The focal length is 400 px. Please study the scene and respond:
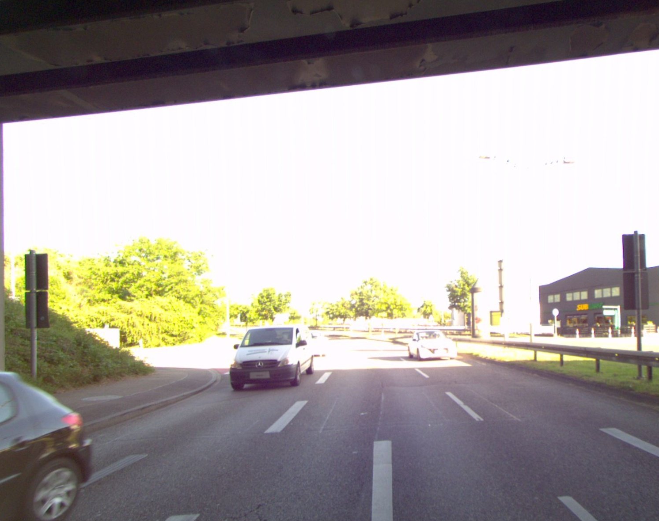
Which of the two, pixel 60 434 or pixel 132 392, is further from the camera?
pixel 132 392

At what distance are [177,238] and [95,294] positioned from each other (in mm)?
12041

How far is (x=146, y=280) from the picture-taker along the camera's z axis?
2204 inches

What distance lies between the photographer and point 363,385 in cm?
1144

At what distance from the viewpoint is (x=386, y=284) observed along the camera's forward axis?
5177 centimetres

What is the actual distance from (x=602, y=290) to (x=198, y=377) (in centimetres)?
4568

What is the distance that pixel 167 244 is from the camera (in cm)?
6103

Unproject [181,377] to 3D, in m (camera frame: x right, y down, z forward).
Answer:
(-5.55, 4.61, 16.45)

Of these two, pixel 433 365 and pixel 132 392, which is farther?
pixel 433 365

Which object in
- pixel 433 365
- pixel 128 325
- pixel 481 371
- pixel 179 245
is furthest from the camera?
pixel 179 245

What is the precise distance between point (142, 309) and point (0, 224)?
38700 millimetres

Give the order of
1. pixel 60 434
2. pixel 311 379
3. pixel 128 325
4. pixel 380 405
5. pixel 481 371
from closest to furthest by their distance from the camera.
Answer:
pixel 60 434 < pixel 380 405 < pixel 481 371 < pixel 311 379 < pixel 128 325

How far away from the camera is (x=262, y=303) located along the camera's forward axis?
61.0 meters

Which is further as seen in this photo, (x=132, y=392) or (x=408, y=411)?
(x=132, y=392)

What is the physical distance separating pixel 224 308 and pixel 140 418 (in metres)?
51.9

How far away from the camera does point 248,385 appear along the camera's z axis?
11.3 m

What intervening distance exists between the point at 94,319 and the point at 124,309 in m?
2.75

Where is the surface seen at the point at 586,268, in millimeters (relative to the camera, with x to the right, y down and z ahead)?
(31763, 628, 45077)

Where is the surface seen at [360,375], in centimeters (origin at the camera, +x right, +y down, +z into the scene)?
(120, 417, 1422)

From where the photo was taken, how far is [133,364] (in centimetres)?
1565

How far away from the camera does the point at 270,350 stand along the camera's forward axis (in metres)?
12.0

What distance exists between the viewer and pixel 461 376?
12.2 m

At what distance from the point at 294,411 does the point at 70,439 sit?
5.13 m
